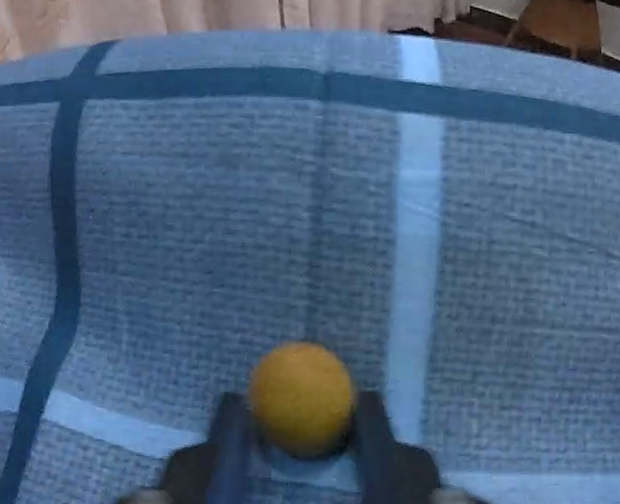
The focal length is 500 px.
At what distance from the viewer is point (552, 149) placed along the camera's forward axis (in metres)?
0.119

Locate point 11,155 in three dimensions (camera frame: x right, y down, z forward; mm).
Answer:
(-97, -33, 138)

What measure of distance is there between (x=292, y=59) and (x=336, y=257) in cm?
5.8

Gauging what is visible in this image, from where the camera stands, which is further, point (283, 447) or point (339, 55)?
point (339, 55)

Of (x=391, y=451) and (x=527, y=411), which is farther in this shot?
(x=527, y=411)

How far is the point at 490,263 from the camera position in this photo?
120 mm

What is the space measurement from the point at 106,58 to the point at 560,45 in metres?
1.875

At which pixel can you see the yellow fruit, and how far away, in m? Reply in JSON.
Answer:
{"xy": [303, 399], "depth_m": 0.109}

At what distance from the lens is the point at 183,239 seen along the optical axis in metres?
0.132

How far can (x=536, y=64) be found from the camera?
0.133 metres

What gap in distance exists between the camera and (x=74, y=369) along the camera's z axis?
0.433 feet

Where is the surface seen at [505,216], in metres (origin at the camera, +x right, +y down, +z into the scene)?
(0.050, -0.010, 0.119)

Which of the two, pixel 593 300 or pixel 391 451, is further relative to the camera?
pixel 593 300

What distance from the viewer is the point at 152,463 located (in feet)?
0.386

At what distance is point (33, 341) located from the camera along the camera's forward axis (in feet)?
0.445

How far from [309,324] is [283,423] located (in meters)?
0.029

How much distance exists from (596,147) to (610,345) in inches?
2.14

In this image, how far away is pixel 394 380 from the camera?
12.6 cm
